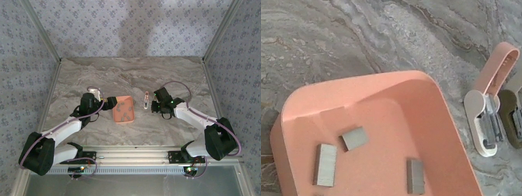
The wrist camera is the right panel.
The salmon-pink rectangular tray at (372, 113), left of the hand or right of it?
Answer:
left
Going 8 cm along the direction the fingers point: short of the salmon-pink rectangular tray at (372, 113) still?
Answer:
Yep
